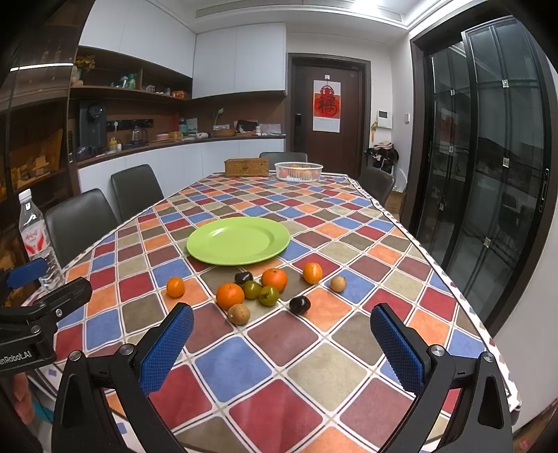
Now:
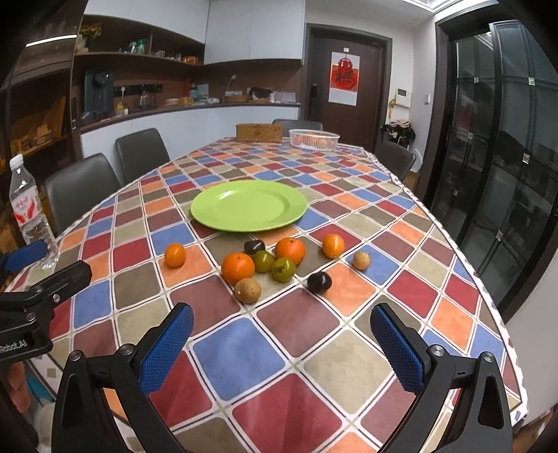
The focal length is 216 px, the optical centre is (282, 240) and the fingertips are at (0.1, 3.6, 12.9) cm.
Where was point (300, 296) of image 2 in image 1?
[284, 317]
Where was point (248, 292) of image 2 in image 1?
[239, 315]
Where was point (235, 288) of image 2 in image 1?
[228, 312]
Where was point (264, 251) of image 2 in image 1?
[252, 281]
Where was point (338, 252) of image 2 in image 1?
[317, 278]
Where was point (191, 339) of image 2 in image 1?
[193, 355]
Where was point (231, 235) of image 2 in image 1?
[223, 268]
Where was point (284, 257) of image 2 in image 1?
[269, 285]
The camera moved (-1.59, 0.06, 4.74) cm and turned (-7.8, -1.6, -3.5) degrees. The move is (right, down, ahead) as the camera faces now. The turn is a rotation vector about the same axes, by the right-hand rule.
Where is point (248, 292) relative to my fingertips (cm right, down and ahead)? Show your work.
In image 1: (239, 315)
Lens distortion: too large to triangulate
Depth by eye ≈ 21.8 cm
Right of the camera ≈ -3.5 cm
Down from the camera ≈ 5.4 cm
From the fingertips = (right, down, depth) − fingertips = (-3.5, 5.4, 21.8) − (0.1, 3.6, 12.9) = (-3.6, 1.8, 8.9) cm
Between the fingers? no
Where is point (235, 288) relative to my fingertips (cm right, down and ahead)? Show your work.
In image 1: (228, 312)
Lens distortion: too large to triangulate
Depth by eye ≈ 22.5 cm
Right of the camera ≈ -5.0 cm
Down from the camera ≈ 5.2 cm
From the fingertips = (right, down, depth) − fingertips = (-5.0, 5.2, 22.5) − (0.1, 3.6, 12.9) = (-5.1, 1.6, 9.6) cm
Between the fingers? no
